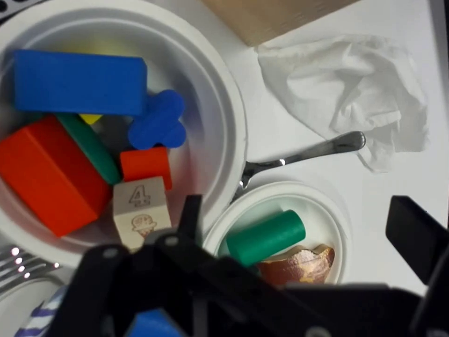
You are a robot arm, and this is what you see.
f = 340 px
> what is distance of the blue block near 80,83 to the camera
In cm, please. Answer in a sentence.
In camera coordinates, the blue block near 80,83 has a depth of 16.7 centimeters.
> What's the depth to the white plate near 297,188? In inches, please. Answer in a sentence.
From the lens, the white plate near 297,188 is about 11.6 inches away.
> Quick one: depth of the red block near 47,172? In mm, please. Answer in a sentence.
The range from the camera to the red block near 47,172 is 180 millimeters.
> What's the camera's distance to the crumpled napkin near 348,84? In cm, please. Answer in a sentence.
From the viewpoint of this photo, the crumpled napkin near 348,84 is 28.8 centimeters away.
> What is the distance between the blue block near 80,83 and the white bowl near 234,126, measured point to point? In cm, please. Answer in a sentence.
A string stretched from the blue block near 80,83 to the white bowl near 234,126 would measure 9.3 centimeters.
